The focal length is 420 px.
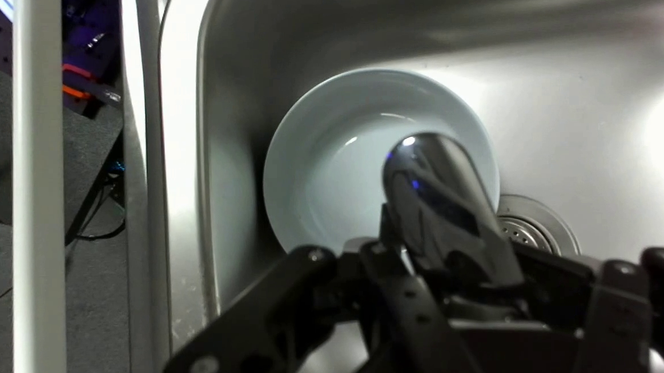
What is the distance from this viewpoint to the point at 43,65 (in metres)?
0.22

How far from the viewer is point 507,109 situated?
380 millimetres

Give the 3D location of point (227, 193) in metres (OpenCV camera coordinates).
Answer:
(-0.070, 0.004, 0.285)

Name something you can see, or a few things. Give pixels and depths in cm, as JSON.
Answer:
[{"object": "sink", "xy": [598, 111], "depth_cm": 36.7}, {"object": "bowl", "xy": [341, 174], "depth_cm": 39.7}]

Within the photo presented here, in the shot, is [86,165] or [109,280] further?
[109,280]

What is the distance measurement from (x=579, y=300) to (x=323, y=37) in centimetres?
33.7

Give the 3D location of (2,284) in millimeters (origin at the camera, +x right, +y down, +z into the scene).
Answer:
(-1084, 323, 1409)

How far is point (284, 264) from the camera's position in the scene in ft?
0.38

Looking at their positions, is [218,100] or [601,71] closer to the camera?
[218,100]

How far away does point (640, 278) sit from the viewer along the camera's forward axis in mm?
109

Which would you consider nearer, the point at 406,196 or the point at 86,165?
the point at 406,196

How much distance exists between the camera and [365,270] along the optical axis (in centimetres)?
11.5

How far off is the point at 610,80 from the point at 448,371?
15.50 inches

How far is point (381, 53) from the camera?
0.40 meters

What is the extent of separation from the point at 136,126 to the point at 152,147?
20 mm

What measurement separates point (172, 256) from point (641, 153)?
387 millimetres

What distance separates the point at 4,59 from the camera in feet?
1.58

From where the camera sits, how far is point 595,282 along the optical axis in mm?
109
